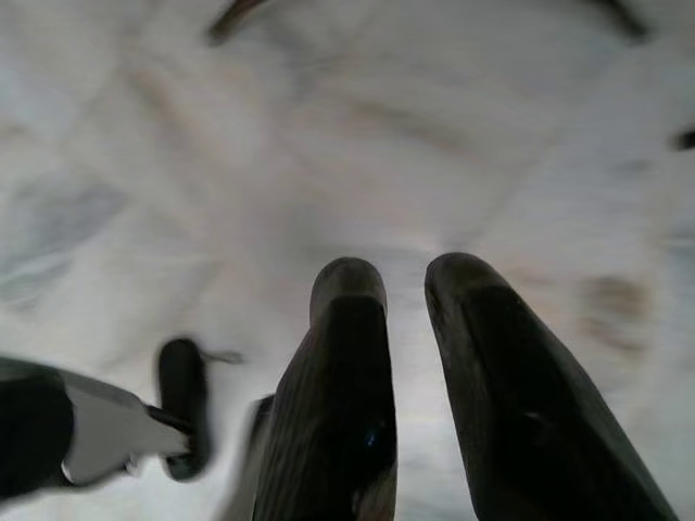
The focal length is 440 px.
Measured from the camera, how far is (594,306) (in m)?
0.578

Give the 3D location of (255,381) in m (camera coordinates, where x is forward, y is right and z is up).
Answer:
(0.603, -0.126, -0.171)

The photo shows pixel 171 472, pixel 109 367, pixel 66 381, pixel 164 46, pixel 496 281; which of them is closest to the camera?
pixel 496 281

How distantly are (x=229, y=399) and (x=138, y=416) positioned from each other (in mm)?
208

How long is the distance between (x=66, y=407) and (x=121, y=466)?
11.3 cm

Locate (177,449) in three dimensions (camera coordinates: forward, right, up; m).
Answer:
(0.493, -0.192, -0.218)

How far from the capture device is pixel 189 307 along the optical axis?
0.616 m

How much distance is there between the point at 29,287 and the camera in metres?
0.647

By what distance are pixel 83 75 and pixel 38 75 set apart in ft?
0.284

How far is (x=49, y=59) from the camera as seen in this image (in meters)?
0.770

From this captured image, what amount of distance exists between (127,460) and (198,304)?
250mm

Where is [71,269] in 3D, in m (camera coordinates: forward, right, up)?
(0.642, -0.408, -0.018)

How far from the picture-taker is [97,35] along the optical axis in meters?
0.759

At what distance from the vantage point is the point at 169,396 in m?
0.554

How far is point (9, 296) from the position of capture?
0.650 metres

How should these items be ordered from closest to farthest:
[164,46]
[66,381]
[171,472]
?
[66,381] < [171,472] < [164,46]

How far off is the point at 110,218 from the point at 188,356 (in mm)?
243

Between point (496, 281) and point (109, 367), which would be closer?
point (496, 281)

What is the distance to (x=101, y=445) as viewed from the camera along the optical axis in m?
0.350

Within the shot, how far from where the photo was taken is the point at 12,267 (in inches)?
25.79

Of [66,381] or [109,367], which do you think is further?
[109,367]

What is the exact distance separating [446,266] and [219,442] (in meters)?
0.606

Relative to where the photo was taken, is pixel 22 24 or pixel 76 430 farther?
pixel 22 24
